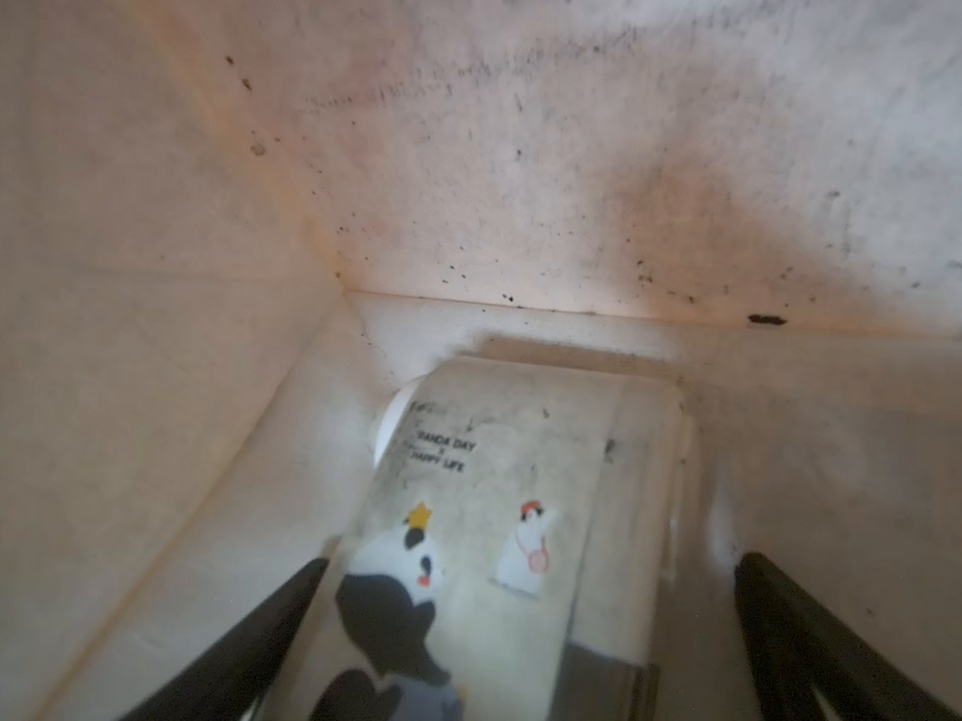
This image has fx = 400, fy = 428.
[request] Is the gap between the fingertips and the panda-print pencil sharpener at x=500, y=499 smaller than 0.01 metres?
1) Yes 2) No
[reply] 2
